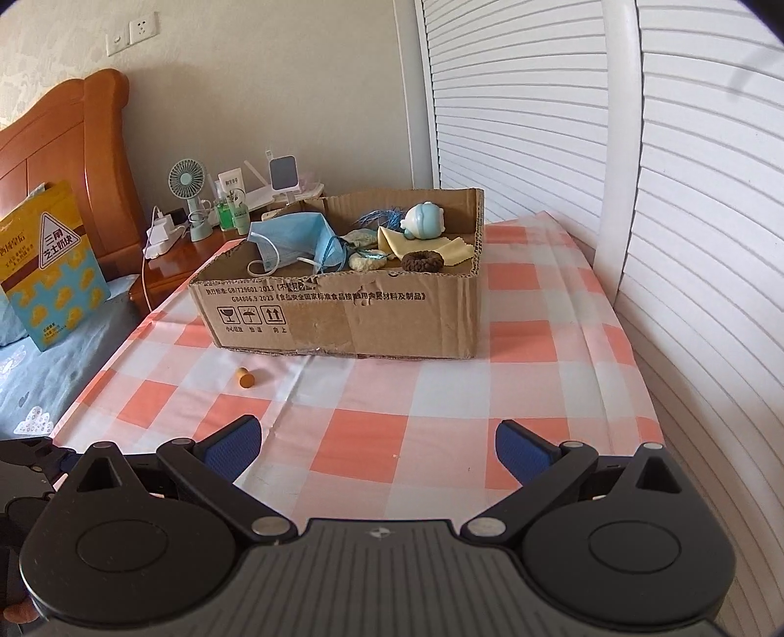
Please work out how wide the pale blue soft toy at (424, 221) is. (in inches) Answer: 2.1 in
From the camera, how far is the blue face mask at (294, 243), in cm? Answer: 41.0 cm
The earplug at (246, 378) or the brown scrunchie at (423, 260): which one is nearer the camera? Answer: the earplug
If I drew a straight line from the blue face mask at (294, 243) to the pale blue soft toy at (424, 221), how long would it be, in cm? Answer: 15.6 cm
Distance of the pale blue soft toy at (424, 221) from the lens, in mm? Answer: 422 mm
